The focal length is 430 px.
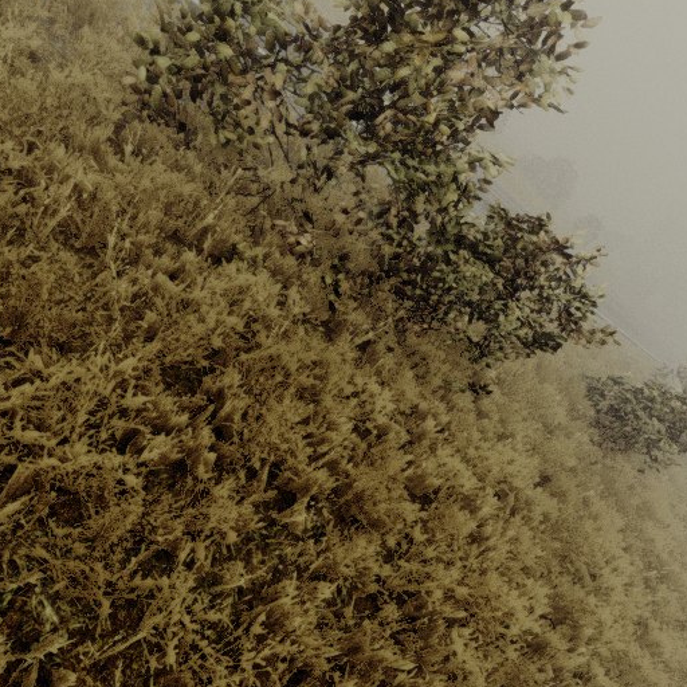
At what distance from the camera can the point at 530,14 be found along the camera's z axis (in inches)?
123

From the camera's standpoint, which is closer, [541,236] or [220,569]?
[220,569]

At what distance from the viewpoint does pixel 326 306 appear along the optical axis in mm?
4601

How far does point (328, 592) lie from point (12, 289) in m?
2.56

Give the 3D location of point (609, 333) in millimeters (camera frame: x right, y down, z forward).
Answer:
(2865, -110, 4415)

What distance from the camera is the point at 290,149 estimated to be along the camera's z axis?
20.7 ft

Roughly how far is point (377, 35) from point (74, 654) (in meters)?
4.60

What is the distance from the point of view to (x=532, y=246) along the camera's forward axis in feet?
14.3

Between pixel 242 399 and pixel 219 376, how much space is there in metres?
0.25

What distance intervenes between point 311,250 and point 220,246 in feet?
2.94

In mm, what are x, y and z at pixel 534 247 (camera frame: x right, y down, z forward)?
(2023, -1014, 4358)

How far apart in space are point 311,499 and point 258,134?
443 centimetres

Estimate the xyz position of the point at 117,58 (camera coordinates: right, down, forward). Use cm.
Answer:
(-230, -292, 445)

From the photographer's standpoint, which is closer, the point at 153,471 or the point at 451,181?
the point at 153,471

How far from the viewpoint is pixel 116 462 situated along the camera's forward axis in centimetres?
221

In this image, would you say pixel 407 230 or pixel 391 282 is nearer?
pixel 407 230

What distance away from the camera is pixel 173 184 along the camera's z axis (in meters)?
3.63

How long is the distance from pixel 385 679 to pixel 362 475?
1.37m

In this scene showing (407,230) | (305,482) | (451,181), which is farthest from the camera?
(407,230)

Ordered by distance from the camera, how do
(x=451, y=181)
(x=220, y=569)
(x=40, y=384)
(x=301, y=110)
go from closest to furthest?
(x=40, y=384) < (x=220, y=569) < (x=451, y=181) < (x=301, y=110)

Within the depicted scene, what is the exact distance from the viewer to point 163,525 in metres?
2.53

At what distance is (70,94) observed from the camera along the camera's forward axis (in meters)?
3.80

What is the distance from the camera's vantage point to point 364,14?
315cm
